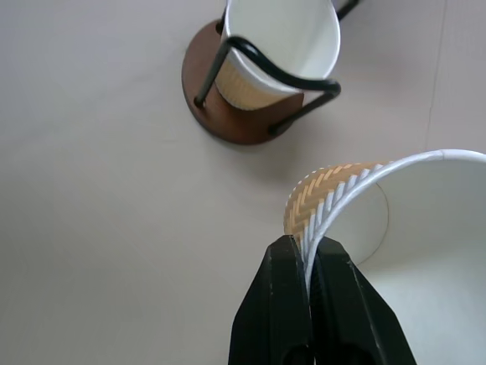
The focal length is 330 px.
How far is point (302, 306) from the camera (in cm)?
6.2
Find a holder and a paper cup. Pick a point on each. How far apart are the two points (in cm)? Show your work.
Holder: pixel (239, 126), depth ≈ 27.6 cm
Paper cup: pixel (455, 306), depth ≈ 10.7 cm
Difference in the image plane ≈ 12.8 cm
Depth difference = 27.6 − 10.7 = 16.9 cm
Distance = √(difference in the image plane² + depth difference²) = √(12.8² + 16.9²) = 21.2 cm
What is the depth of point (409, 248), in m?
0.131
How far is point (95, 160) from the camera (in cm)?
24.4
